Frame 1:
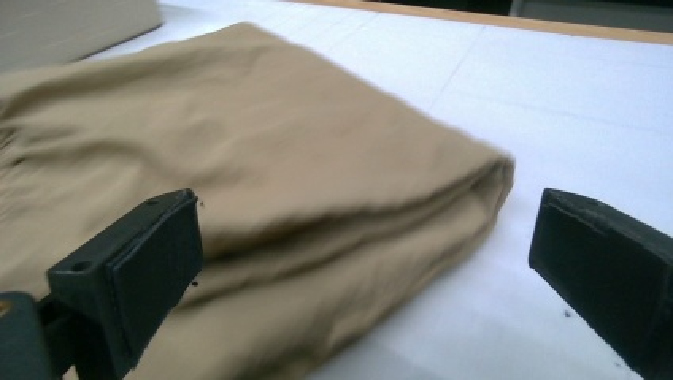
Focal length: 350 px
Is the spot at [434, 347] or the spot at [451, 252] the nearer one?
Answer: The spot at [434, 347].
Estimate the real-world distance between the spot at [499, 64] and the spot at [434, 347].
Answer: About 255 millimetres.
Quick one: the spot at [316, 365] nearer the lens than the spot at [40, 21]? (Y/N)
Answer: Y.
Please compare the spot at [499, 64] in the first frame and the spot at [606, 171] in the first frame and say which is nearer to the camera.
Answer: The spot at [606, 171] in the first frame.
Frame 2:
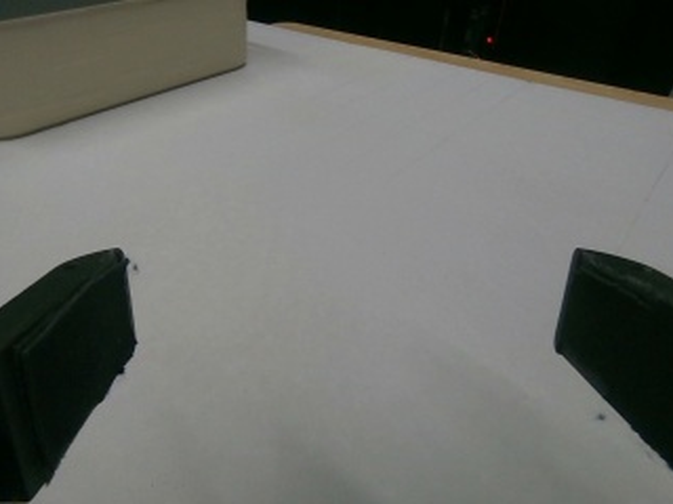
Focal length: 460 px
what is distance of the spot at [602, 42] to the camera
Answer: About 1400 millimetres.
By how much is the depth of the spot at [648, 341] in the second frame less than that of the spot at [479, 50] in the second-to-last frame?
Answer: 238 millimetres.
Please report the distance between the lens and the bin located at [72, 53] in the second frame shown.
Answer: About 305 millimetres.
